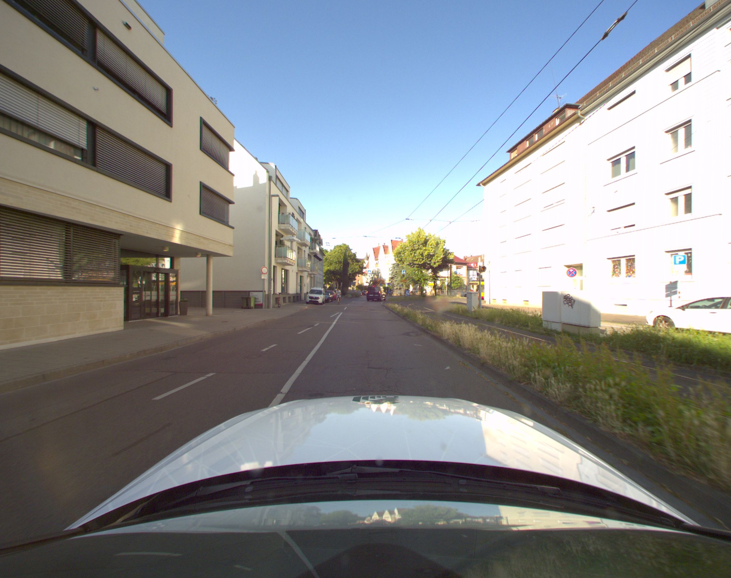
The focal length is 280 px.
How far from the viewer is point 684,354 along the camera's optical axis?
18.5 feet

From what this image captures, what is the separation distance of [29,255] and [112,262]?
2.30 meters

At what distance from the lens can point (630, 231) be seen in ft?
51.0

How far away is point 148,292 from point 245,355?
34.3 feet

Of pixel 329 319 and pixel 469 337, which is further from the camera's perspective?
pixel 329 319

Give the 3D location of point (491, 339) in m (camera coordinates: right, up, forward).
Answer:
(2.85, -1.12, 6.29)

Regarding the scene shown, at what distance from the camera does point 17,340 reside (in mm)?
7116

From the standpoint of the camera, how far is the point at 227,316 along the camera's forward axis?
51.4 ft

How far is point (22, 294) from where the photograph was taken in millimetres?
7243

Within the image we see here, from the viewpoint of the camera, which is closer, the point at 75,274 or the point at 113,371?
the point at 113,371

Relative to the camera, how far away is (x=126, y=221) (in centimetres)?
960

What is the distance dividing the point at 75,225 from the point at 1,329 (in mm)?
3302

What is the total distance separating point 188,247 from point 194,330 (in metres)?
4.12

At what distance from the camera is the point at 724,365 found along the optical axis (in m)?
5.04

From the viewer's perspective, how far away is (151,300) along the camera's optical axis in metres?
14.1

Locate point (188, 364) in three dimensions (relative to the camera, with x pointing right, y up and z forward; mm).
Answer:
(-3837, -1618, 6223)

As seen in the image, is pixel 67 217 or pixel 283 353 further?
pixel 67 217

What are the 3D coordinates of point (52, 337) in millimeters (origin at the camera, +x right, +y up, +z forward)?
(-8563, -1328, 7941)

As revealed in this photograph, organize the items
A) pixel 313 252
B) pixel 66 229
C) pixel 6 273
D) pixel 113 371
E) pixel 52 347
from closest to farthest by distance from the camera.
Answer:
pixel 113 371
pixel 6 273
pixel 52 347
pixel 66 229
pixel 313 252

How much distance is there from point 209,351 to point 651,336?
35.8 feet

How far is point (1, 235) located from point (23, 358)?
305 centimetres

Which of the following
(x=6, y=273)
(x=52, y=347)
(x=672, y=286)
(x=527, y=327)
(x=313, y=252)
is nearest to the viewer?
(x=6, y=273)

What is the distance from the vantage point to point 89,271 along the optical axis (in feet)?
29.9
